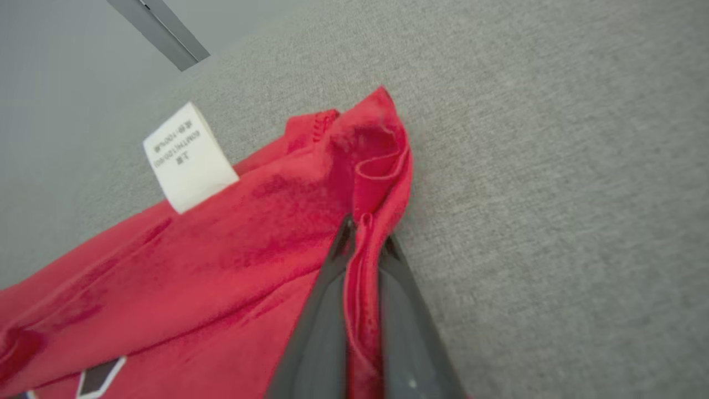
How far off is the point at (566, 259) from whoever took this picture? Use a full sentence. From the lens, the point at (566, 259) is about 7.6cm away.
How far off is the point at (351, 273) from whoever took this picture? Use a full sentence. From the lens, the point at (351, 273) is about 7.4cm away.
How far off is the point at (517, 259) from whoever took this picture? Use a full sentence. From the lens, the point at (517, 259) is about 8.0cm away.
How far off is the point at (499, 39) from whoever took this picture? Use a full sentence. From the lens, the point at (499, 39) is about 11.9cm away.
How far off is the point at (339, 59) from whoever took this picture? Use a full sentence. From the lens, the point at (339, 59) is about 15.5cm away.
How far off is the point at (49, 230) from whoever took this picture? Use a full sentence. From the lens, the point at (49, 230) is about 19.0cm away.
